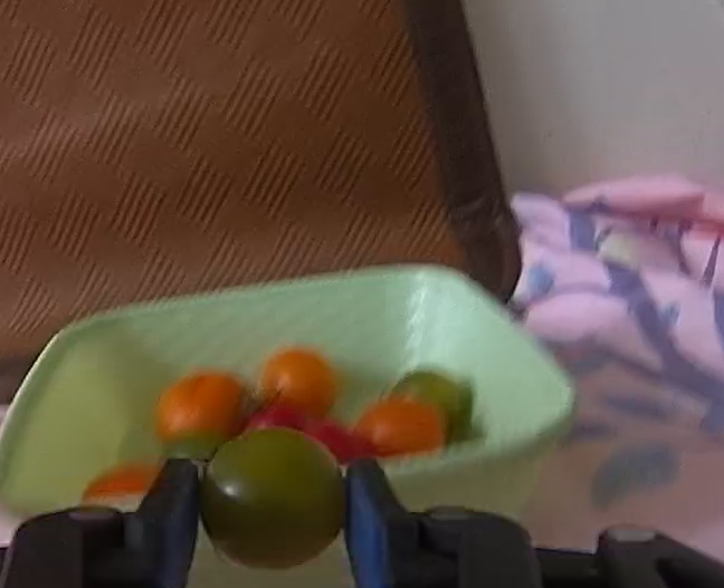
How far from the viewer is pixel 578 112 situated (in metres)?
0.503

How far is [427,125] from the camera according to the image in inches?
18.46

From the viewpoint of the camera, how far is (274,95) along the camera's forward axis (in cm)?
45.4

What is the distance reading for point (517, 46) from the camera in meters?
0.486

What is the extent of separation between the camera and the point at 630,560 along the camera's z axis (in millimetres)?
85

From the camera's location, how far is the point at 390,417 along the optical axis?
0.284 metres

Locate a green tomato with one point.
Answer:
[273, 499]

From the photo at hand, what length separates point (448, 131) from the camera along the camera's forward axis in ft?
1.551

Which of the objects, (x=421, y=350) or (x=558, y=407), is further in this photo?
(x=421, y=350)

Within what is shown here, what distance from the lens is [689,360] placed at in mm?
365

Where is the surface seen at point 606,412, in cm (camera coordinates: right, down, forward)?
(9.9, 4.7, 32.5)

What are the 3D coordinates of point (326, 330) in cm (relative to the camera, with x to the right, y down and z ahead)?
(-1.5, 1.6, 36.4)

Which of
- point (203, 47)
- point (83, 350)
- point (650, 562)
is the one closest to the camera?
point (650, 562)

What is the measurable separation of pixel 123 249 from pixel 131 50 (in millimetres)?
116

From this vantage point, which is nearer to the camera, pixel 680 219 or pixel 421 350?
pixel 421 350

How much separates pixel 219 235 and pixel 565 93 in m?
0.230

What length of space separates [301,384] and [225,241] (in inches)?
6.68

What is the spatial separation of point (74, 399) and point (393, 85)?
253 mm
